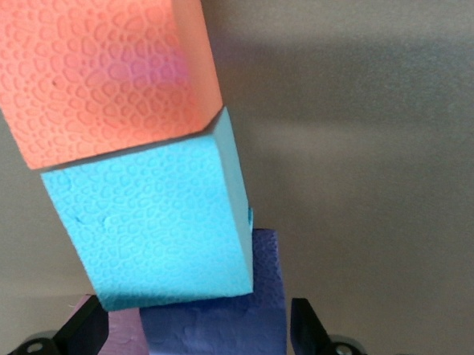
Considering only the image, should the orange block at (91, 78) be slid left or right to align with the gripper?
right

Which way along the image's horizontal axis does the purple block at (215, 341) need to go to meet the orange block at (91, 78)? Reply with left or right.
left

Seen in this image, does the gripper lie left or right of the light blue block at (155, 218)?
right

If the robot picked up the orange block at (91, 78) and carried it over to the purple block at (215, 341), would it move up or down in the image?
down

